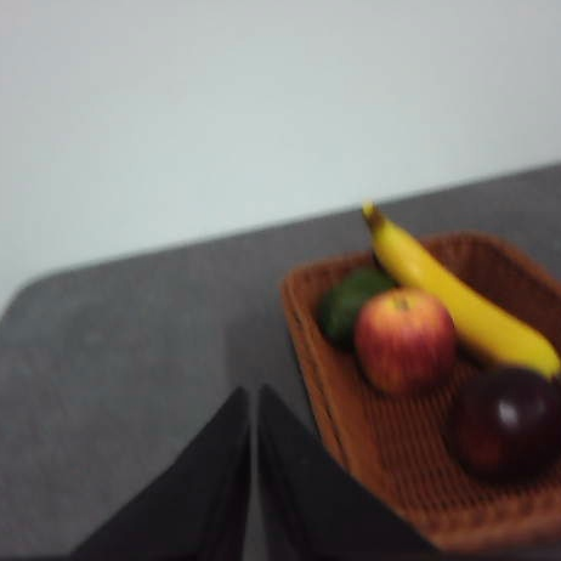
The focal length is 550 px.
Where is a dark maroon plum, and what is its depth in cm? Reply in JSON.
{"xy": [508, 420], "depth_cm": 29.0}
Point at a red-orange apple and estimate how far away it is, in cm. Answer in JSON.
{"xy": [406, 330], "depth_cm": 36.2}
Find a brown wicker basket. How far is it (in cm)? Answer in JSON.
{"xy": [384, 438], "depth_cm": 36.3}
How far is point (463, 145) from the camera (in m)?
0.755
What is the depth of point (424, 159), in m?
0.757
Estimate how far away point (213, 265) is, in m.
0.688
